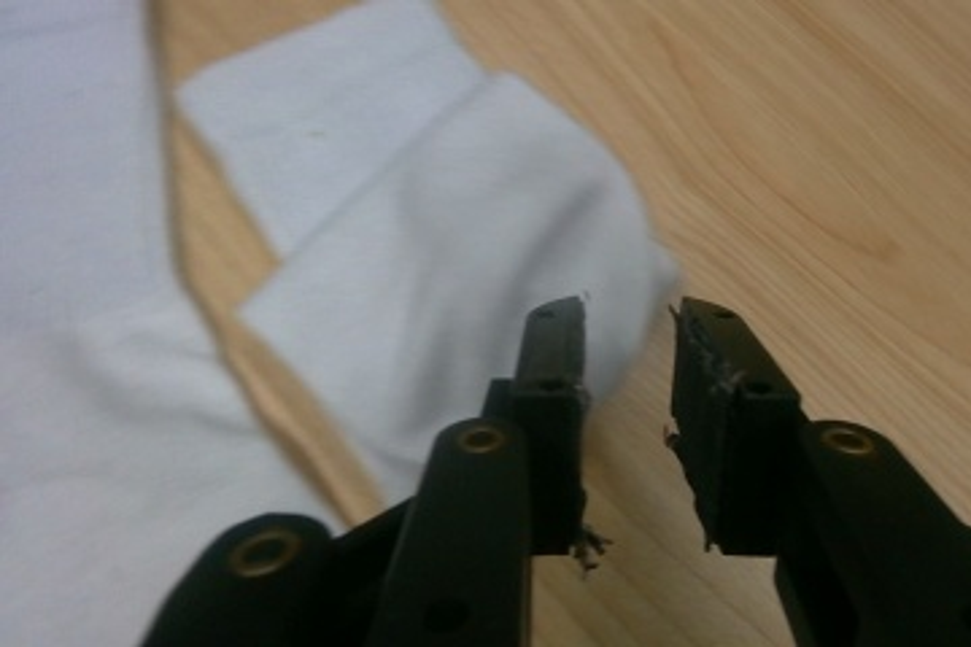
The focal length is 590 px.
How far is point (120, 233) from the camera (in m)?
0.136
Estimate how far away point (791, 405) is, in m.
0.074
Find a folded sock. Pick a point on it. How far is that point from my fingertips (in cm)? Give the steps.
Where the fingertips would meet: at (617, 357), depth: about 11.2 cm
Folded sock: at (446, 270), depth: about 13.1 cm
Ahead = object depth - fingertip depth = 13.1 - 11.2 = 1.9 cm
Right of the fingertips: about -3.7 cm
Down from the fingertips: about -1.8 cm
Total distance = sqrt(ahead^2 + right^2 + down^2) = sqrt(1.9^2 + (-3.7)^2 + (-1.8)^2) = 4.5 cm
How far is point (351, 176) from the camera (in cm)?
15.2
